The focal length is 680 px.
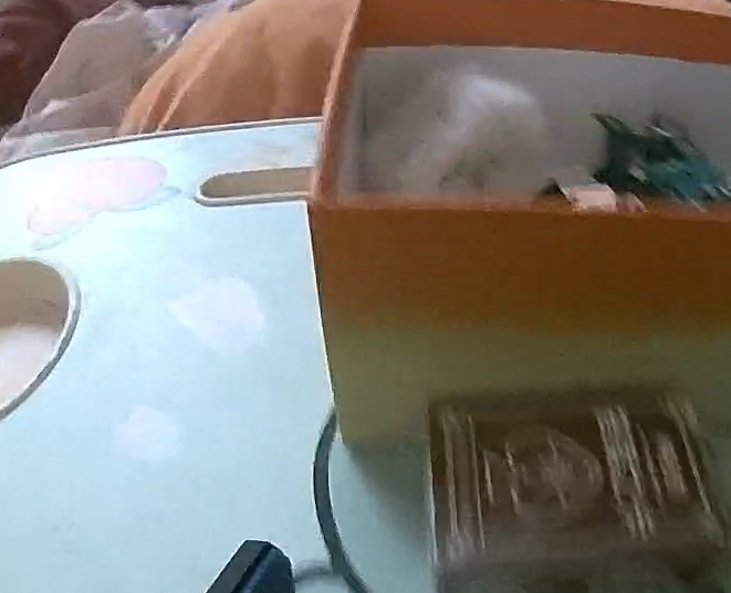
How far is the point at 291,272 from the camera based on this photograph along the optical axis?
0.206 m

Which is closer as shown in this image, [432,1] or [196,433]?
[196,433]

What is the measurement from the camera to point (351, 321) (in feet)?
0.420

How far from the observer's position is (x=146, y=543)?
141mm

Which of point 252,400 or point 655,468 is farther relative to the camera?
point 252,400

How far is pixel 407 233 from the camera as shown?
0.113m

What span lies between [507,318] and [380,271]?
0.085 feet

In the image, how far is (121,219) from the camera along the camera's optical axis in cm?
23.5

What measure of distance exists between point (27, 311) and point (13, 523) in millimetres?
80

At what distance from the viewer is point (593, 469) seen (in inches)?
4.90

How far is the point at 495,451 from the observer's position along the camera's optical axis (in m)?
0.131

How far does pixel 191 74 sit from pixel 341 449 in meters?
0.226

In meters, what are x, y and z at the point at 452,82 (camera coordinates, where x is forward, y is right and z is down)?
(0.213, 0.026, -0.070)

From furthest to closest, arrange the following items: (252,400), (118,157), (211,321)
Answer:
(118,157)
(211,321)
(252,400)

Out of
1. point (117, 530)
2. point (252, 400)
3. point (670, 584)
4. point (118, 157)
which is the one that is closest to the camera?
point (670, 584)

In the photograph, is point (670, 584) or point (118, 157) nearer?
point (670, 584)

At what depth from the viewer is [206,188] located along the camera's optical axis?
0.245 m

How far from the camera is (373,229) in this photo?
11.3 centimetres

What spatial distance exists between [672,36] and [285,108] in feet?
0.534

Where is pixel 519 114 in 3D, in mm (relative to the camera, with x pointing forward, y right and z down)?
(190, 43, -54)

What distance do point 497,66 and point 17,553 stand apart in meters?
0.198

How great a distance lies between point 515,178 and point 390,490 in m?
0.100

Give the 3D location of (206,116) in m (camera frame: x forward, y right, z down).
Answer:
(0.294, -0.074, -0.080)
